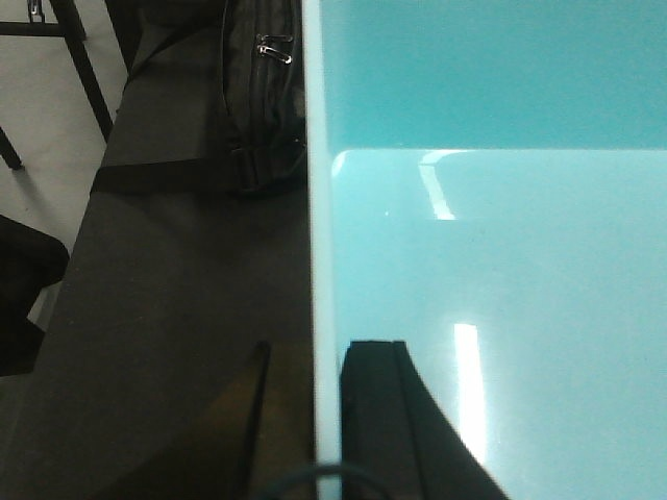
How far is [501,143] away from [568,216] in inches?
1.60

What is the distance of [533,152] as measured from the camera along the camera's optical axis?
0.223 m

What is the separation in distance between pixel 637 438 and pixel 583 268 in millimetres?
62

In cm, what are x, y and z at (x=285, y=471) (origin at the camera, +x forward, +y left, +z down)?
(7.3, 0.5, 3.4)

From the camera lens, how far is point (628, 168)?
219mm

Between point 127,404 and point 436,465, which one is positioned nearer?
point 436,465

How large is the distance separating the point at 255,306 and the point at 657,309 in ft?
1.335

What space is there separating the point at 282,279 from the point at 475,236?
0.382 m

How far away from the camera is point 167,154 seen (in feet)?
2.160

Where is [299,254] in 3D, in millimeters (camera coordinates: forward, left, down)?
(598, 24, 32)

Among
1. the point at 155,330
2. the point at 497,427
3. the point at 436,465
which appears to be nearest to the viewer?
the point at 436,465

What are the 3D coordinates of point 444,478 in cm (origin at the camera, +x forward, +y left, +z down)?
(6.7, -1.6, 3.2)

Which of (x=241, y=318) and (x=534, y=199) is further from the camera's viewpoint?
(x=241, y=318)

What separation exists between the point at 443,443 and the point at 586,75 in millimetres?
171

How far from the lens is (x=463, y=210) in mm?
212

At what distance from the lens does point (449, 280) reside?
200 millimetres

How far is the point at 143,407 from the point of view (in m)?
0.479

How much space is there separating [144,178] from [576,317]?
0.566 m

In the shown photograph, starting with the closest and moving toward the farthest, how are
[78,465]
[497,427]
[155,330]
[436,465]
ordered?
[436,465], [497,427], [78,465], [155,330]

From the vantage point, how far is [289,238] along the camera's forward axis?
60.9 centimetres

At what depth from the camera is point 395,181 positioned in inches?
8.55

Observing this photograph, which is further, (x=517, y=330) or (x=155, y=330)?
(x=155, y=330)

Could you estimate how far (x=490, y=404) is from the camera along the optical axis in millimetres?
178
